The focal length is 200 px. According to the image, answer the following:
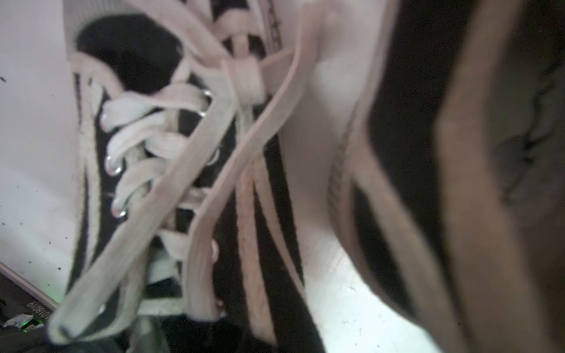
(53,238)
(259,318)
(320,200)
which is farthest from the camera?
(53,238)

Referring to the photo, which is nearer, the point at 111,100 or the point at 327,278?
the point at 111,100

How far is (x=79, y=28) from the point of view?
0.073 metres

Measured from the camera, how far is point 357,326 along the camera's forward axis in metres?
0.121

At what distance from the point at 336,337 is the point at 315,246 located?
0.198 ft

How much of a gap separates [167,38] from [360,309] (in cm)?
15.6

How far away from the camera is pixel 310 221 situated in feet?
0.380

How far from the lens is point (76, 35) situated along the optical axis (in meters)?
0.074

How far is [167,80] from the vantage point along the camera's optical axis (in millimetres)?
70

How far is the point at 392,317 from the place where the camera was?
0.373 feet

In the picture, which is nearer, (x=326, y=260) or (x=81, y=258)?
(x=81, y=258)

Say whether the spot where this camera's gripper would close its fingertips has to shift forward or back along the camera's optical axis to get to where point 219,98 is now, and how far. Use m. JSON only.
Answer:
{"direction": "back", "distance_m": 0.031}

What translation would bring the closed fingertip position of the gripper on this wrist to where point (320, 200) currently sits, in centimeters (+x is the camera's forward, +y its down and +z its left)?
(1.6, -3.8, -2.6)

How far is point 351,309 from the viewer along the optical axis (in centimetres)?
12.0

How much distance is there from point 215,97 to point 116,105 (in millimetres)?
37

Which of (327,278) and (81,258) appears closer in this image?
(81,258)

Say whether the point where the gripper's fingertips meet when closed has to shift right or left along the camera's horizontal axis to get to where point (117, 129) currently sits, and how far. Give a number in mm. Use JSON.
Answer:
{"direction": "left", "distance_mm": 57}

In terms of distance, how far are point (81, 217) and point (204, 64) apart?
7.3 centimetres

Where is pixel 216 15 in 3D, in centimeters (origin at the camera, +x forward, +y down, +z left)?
(6.6, -5.0, 1.9)

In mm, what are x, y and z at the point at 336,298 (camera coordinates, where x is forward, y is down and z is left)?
(121, 69, -39)

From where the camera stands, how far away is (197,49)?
0.065m

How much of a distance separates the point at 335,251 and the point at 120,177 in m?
0.109

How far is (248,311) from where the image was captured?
62mm

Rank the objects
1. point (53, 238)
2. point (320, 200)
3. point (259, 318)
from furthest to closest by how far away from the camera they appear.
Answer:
point (53, 238) > point (320, 200) > point (259, 318)

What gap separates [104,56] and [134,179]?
0.043 meters

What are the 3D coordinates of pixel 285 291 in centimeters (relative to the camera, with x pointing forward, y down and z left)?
(6.3, 3.4, -0.4)

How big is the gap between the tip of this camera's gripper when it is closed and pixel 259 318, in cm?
3.7
